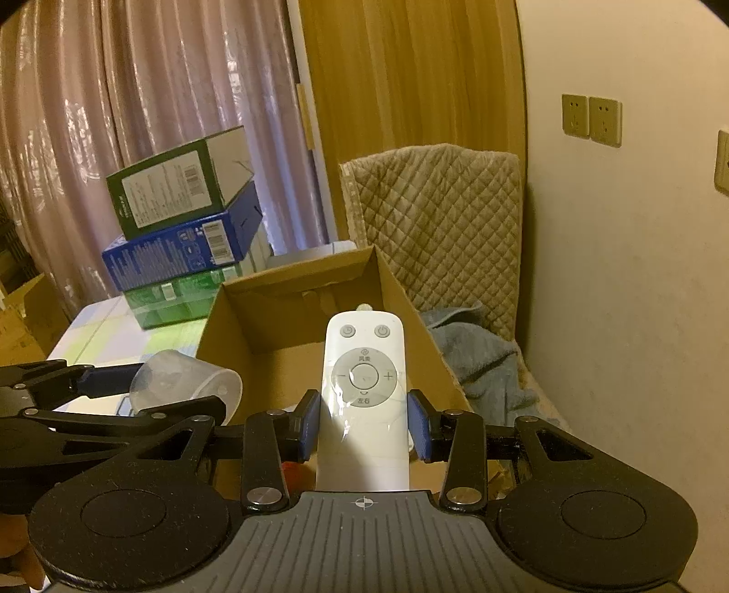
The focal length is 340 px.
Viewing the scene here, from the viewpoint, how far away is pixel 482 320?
0.814 metres

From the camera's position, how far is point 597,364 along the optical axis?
0.651 meters

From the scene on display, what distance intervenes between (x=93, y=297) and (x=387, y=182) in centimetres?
184.4

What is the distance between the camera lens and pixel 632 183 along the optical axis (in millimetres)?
435

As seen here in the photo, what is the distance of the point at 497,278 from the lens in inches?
31.41

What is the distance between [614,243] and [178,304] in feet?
2.788

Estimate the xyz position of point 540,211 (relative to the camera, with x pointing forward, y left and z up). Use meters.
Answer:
(0.753, -0.448, 0.262)

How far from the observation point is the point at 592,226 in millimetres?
583

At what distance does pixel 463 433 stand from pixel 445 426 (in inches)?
0.67

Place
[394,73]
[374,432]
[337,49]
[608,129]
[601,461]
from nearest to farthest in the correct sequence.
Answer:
[601,461] < [374,432] < [608,129] < [337,49] < [394,73]

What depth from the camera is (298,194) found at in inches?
60.20

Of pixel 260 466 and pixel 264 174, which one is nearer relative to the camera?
pixel 260 466

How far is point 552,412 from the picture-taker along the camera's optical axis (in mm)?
662

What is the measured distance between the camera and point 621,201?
47.7 cm

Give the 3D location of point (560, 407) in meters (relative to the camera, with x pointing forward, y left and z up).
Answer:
(0.830, -0.561, -0.261)

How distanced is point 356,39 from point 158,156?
452 millimetres

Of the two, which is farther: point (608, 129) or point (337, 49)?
point (337, 49)

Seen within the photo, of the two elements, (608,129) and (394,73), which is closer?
(608,129)

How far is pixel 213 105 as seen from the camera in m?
1.179

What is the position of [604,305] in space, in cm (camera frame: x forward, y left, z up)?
(59.8, -51.5, 2.1)

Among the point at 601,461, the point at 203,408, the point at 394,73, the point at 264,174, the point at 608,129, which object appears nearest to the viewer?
the point at 601,461

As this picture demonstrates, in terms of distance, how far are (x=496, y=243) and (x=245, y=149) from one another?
0.603 meters

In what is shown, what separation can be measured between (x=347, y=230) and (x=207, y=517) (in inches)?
29.72
